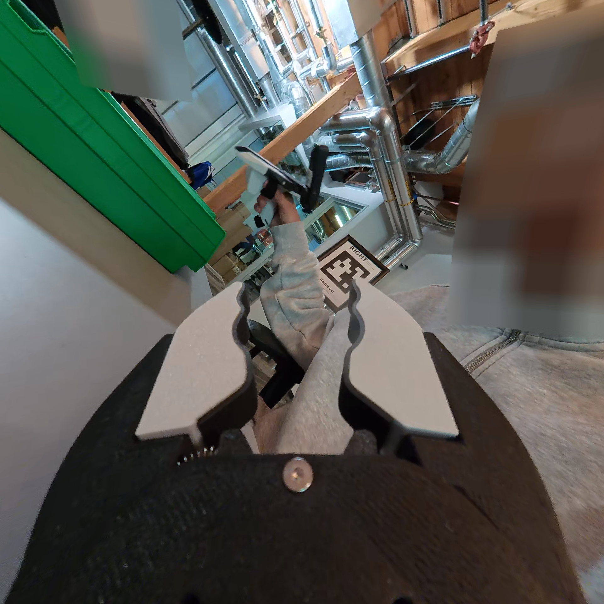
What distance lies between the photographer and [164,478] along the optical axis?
0.163 feet

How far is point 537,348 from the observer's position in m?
0.262

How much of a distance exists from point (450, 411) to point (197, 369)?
0.072 m

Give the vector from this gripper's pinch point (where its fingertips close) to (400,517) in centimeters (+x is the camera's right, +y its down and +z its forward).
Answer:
(1.9, 4.7, -10.0)

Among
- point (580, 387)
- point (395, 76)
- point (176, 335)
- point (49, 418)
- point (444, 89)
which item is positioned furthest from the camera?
point (444, 89)

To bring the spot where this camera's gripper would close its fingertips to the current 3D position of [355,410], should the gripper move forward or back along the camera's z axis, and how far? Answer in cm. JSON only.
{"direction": "back", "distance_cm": 7.3}

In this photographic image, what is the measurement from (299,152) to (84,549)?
4754 millimetres

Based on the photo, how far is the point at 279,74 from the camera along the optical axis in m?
3.733

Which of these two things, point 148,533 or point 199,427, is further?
point 199,427

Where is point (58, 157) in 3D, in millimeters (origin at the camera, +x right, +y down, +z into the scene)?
(-271, -161, 283)

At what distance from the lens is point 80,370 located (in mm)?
144

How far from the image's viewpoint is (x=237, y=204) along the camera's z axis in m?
4.835

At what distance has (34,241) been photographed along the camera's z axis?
0.186 meters

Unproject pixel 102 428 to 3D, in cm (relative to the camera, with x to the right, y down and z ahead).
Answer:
(-4.9, 3.1, 6.2)

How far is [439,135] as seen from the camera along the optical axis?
112.11 inches

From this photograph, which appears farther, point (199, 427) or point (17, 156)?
point (17, 156)

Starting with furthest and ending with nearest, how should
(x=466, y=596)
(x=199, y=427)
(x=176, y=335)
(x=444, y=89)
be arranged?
(x=444, y=89) → (x=176, y=335) → (x=199, y=427) → (x=466, y=596)

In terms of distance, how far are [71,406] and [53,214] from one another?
20.3 centimetres

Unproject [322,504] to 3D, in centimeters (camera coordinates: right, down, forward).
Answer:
(0.4, 3.7, 4.6)

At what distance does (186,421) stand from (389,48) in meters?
3.902

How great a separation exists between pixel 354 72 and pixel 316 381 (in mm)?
3490

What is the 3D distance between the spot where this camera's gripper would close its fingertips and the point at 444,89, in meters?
3.676

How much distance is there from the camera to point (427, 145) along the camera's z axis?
10.093 feet

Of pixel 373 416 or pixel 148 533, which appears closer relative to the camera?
pixel 148 533

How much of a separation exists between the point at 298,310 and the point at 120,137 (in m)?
0.368

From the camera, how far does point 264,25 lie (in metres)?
3.461

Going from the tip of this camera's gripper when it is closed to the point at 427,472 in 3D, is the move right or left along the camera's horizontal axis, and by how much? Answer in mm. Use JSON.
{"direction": "right", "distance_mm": 27}
